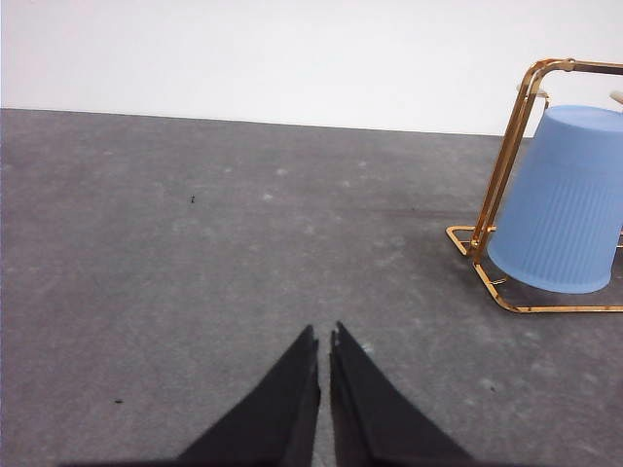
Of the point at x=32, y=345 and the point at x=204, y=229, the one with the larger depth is the point at x=204, y=229.
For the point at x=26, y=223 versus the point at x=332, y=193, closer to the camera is the point at x=26, y=223.
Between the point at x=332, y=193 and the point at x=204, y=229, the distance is 156 millimeters.
